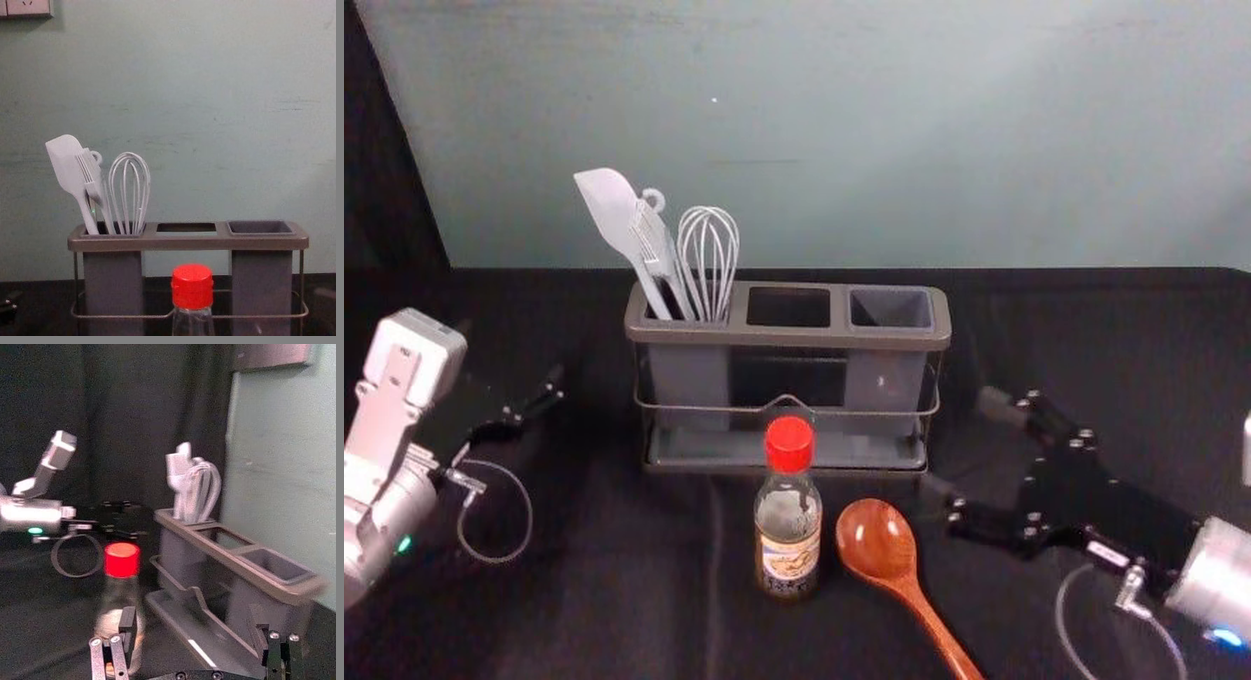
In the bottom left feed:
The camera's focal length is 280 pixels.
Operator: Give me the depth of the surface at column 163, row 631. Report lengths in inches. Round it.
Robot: 16 inches
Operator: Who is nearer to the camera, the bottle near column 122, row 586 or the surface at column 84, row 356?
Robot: the bottle near column 122, row 586
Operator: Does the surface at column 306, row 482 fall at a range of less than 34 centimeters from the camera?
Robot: no
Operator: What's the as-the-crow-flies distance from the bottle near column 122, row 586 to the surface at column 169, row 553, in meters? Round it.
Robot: 0.16 meters
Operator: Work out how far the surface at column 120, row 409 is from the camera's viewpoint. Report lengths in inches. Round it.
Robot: 34 inches
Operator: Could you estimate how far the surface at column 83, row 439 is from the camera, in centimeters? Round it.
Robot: 85 centimeters
